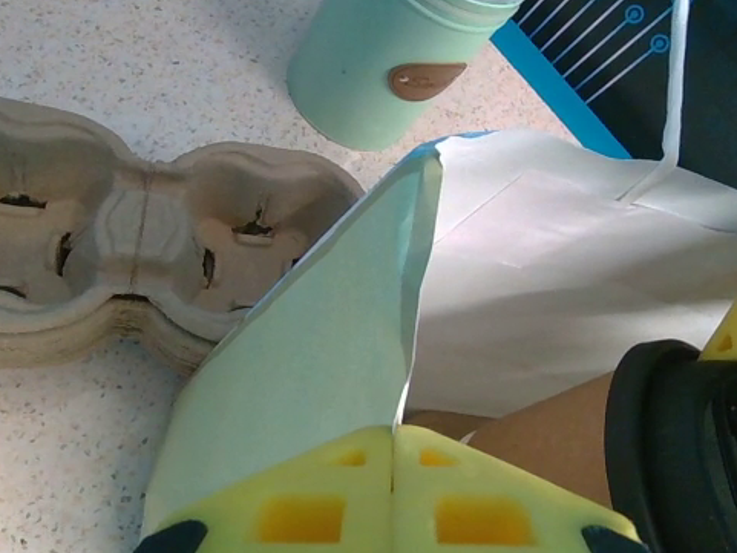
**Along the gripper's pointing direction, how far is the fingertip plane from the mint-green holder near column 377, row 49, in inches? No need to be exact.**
~12 in.

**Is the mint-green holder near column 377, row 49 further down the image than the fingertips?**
No.

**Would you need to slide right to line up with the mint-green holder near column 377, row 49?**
No.

